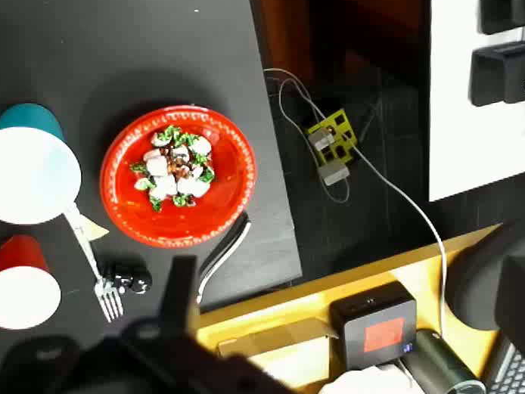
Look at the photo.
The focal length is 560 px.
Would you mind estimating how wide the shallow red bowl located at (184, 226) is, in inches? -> Around 7.1in
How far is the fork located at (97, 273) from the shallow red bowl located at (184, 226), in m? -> Around 0.134m
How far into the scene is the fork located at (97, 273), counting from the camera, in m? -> Around 0.722m
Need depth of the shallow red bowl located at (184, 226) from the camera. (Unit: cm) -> Around 69.3cm
